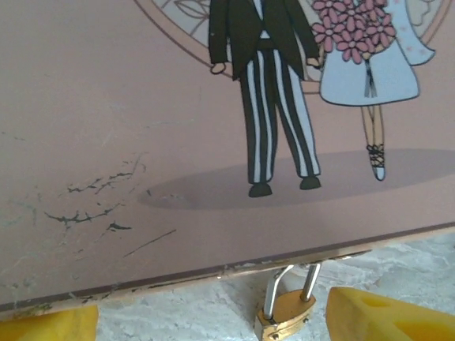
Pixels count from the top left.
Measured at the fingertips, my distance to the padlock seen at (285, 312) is 0.08 m.
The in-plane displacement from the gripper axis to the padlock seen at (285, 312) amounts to 0.04 m to the right and 0.05 m down.
